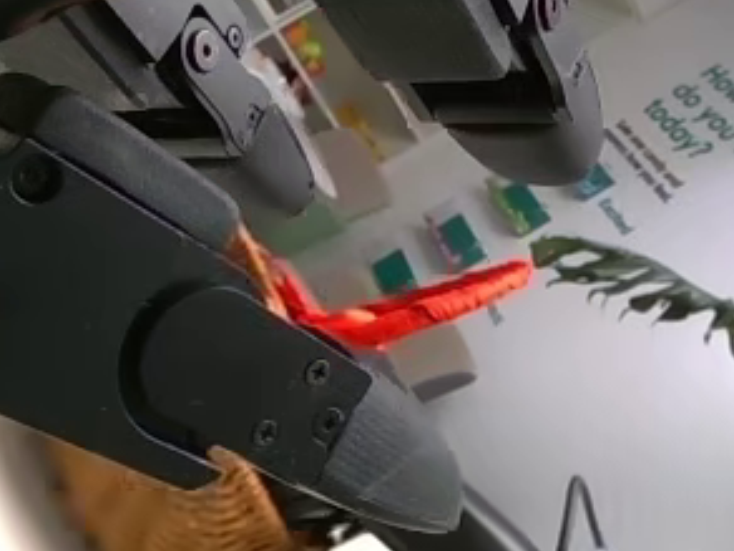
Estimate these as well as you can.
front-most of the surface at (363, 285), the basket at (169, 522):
The basket at (169, 522)
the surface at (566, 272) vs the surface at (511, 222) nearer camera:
The surface at (566, 272)
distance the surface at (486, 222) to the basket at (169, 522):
11.3 feet
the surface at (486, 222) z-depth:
12.4 feet
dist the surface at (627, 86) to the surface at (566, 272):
5.6 feet
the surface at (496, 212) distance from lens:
12.5 feet
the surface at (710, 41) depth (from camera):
12.4 feet
